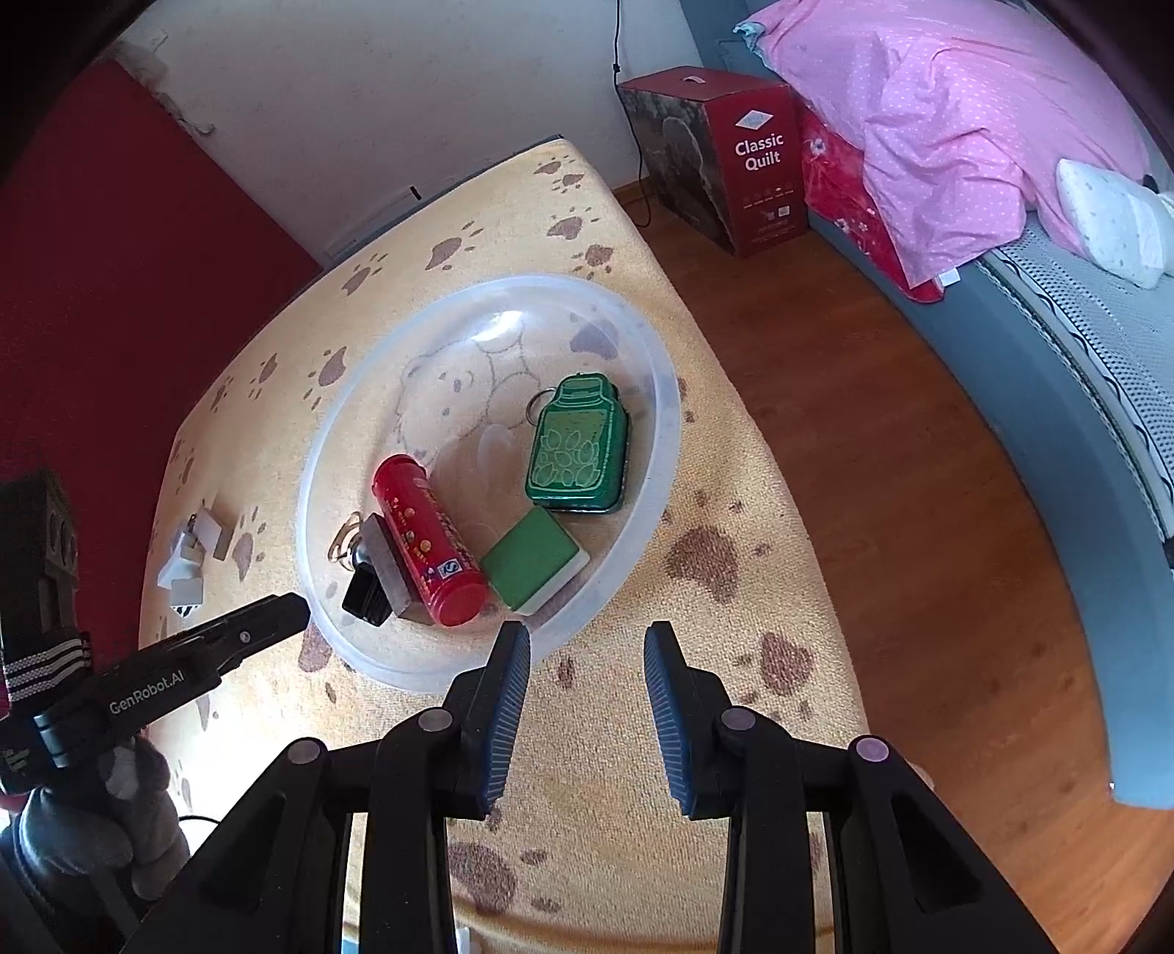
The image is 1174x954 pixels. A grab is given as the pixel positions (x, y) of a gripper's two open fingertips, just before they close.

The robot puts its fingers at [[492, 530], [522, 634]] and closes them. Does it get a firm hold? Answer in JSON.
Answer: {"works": true}

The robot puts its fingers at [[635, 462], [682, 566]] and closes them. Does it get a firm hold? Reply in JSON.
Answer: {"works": false, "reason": "finger_hits_object"}

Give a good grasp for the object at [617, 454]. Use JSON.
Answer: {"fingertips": [[400, 635], [500, 530]]}

